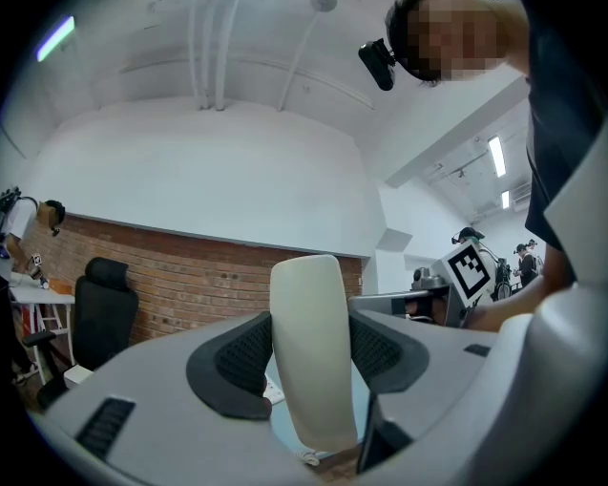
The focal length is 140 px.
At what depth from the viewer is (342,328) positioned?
0.076 m

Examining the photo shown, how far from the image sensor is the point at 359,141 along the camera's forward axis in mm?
1656

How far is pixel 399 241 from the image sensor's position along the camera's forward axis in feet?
3.916

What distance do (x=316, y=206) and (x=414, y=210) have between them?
162.0 cm

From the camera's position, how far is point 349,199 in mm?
1301

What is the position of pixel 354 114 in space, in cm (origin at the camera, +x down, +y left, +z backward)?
(-165.9, -64.3, -142.0)

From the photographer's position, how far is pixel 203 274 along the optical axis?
85.1 centimetres

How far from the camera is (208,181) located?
87.9cm

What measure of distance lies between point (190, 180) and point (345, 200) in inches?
50.44

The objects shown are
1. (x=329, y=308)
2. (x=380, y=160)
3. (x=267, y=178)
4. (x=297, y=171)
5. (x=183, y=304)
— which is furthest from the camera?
(x=380, y=160)

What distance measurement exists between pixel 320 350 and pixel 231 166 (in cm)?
124.9

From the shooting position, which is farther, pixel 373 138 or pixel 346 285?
pixel 373 138

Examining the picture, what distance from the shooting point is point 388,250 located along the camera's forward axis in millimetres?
1234

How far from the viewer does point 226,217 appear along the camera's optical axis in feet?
2.859

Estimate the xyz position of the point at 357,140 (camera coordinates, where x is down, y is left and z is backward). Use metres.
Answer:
(-1.434, -0.744, -1.698)

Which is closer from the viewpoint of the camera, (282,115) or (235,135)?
(235,135)

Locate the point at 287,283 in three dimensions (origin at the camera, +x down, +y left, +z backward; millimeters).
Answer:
(25, 10, -87)

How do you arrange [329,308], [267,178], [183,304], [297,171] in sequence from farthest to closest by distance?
1. [297,171]
2. [267,178]
3. [183,304]
4. [329,308]

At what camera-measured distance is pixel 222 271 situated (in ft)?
2.961

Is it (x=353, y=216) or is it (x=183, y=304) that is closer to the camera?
(x=183, y=304)

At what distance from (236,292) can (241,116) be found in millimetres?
1675

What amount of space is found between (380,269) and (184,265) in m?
1.496

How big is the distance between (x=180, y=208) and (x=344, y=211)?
1.251 metres
